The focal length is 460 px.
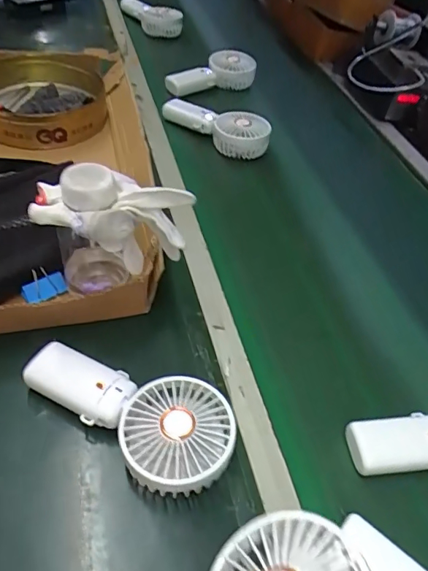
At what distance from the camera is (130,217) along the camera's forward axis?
1.224 ft

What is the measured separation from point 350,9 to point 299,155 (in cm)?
40.3

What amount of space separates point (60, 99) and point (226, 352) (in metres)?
0.440

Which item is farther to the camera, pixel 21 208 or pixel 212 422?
pixel 21 208

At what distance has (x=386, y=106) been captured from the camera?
86.2 centimetres

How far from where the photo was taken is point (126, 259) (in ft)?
1.350

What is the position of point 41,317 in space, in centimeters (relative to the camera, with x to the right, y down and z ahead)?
(-15.8, 2.9, 41.9)

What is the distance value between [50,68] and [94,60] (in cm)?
9.0

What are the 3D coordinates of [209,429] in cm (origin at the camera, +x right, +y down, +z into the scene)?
(-0.3, 11.3, 35.7)

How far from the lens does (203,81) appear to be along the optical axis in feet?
2.748

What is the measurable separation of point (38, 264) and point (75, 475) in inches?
7.86

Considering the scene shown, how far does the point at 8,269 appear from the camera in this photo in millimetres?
429

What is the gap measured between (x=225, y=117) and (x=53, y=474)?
1.883 ft

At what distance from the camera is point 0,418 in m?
0.380

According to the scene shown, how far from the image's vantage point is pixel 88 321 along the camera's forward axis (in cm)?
44.5

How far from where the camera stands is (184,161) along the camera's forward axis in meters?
0.758

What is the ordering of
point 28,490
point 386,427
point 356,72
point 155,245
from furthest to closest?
point 356,72, point 155,245, point 386,427, point 28,490

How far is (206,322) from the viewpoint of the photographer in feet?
1.558

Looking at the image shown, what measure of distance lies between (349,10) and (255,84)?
0.249 meters

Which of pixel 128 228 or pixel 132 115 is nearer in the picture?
pixel 128 228

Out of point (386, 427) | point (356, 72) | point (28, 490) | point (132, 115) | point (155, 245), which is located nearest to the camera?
point (28, 490)

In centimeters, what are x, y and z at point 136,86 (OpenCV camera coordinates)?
(-13.2, -34.2, 78.6)

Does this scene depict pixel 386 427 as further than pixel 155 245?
No
